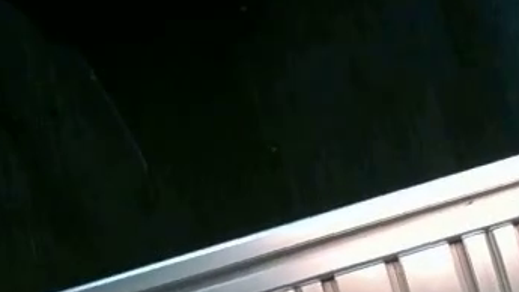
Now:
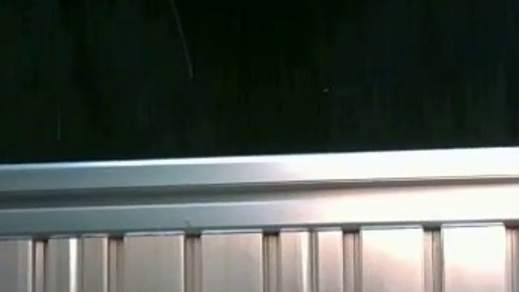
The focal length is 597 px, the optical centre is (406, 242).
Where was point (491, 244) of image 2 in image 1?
[441, 260]
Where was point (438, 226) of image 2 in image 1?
[396, 257]
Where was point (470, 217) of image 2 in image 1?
[418, 243]
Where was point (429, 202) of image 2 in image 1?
[383, 240]
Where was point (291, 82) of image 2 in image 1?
[240, 149]
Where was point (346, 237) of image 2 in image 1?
[325, 285]
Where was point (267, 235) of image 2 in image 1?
out of view
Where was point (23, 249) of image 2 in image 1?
out of view
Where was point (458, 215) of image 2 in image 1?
[409, 245]
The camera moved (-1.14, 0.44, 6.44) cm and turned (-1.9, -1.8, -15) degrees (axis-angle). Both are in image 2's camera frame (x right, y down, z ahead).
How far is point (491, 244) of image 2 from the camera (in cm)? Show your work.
Same point in image 1: (441, 260)
Lens distortion: small
Corrected for the turn = (441, 260) rotated by (1.9, 1.8, 15) degrees = (456, 251)
Disparity in x = 456 - 491 = -35 px
Pixels from centre = 456 - 406 = 50 px
Depth = (focal length * move right - pixels from centre * move ahead) / disparity = (597 * (-1.14) - 50 * 6.44) / (-35) = (-680.58 - 322) / (-35) = -1002.58 / (-35) = 28.6 cm
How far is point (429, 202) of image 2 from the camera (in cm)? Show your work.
Same point in image 1: (383, 240)
Lens distortion: small
Corrected for the turn = (383, 240) rotated by (1.9, 1.8, 15) degrees = (405, 217)
Disparity in x = 405 - 429 = -24 px
Pixels from centre = 405 - 406 = -1 px
Depth = (focal length * move right - pixels from centre * move ahead) / disparity = (597 * (-1.14) - (-1) * 6.44) / (-24) = (-680.58 - (-6.44)) / (-24) = -674.14 / (-24) = 28.1 cm
